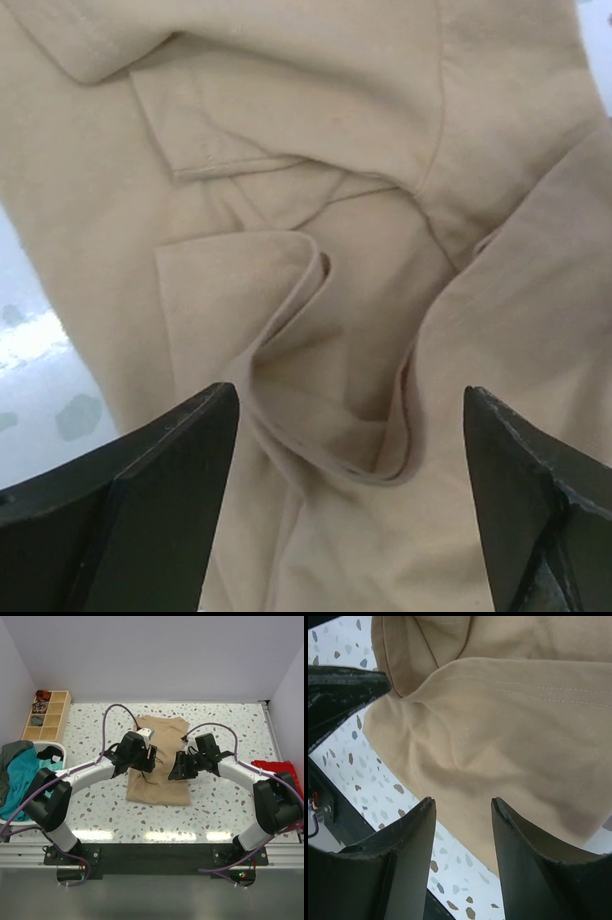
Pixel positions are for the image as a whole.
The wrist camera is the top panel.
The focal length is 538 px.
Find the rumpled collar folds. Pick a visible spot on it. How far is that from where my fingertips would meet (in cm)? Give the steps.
Where the fingertips would meet: pixel (349, 397), depth ≈ 14.8 cm
Rumpled collar folds: pixel (344, 373), depth ≈ 22.5 cm
Ahead = object depth − fingertip depth = 22.5 − 14.8 = 7.7 cm
Right of the fingertips ≈ -0.6 cm
Down from the fingertips ≈ 0.3 cm
Total distance = √(ahead² + right² + down²) = √(7.7² + (-0.6)² + 0.3²) = 7.7 cm
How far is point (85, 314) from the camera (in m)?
0.205
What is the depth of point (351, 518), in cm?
23.0
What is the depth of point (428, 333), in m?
0.216
